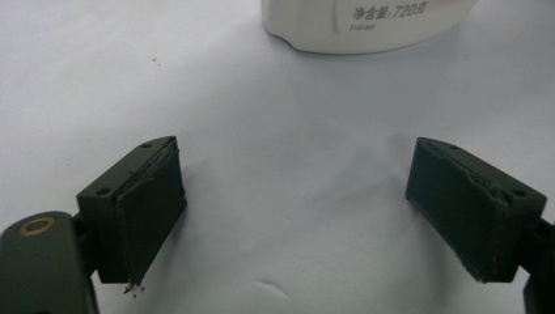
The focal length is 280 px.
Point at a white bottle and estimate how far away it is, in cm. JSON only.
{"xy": [326, 26], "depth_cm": 11.2}
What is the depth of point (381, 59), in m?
0.13
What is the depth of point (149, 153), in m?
0.08
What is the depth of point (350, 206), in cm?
9.8
